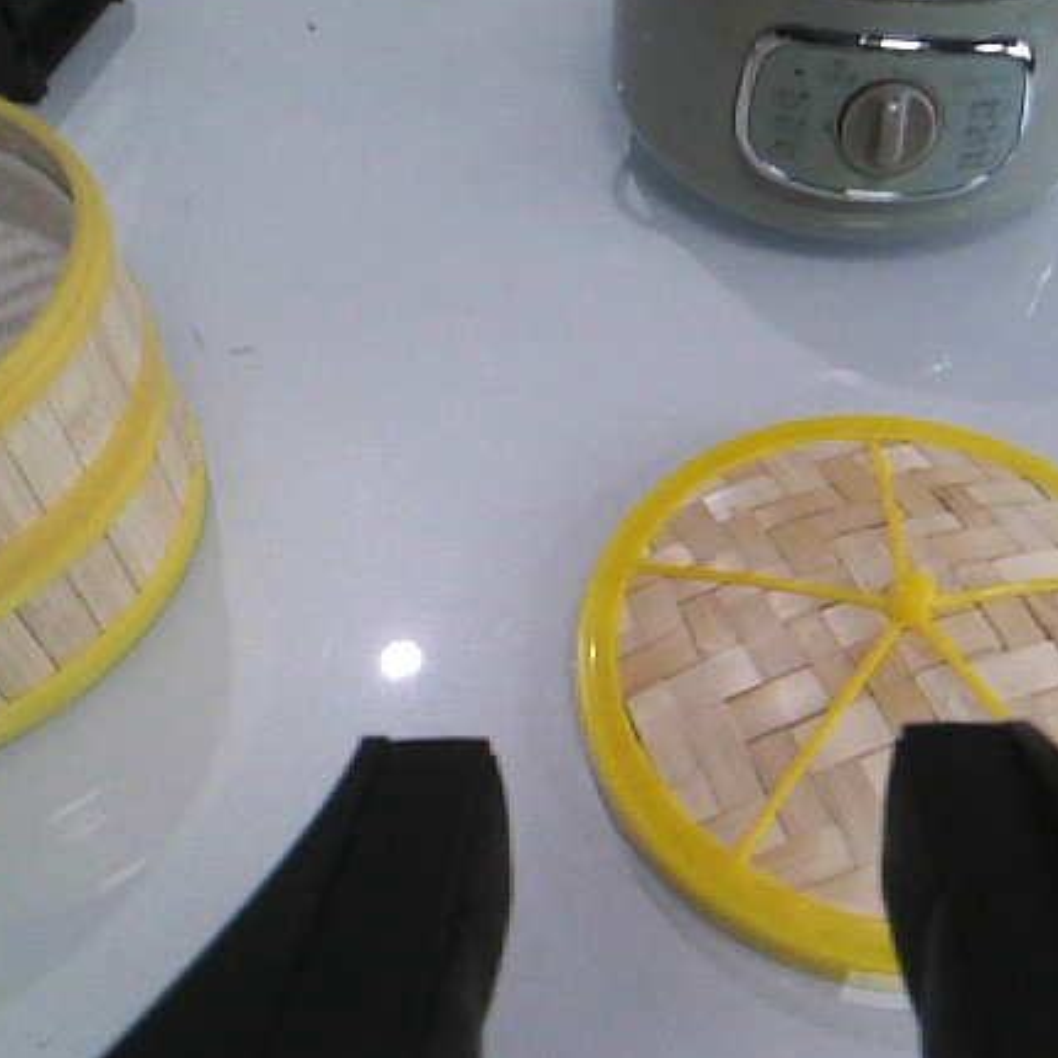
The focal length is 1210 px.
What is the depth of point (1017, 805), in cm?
10.2
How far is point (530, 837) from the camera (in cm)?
38.6
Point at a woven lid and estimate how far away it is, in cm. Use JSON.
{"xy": [837, 581], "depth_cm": 41.0}
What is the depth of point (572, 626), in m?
0.437
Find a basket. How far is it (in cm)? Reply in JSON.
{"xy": [45, 451], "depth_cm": 35.7}
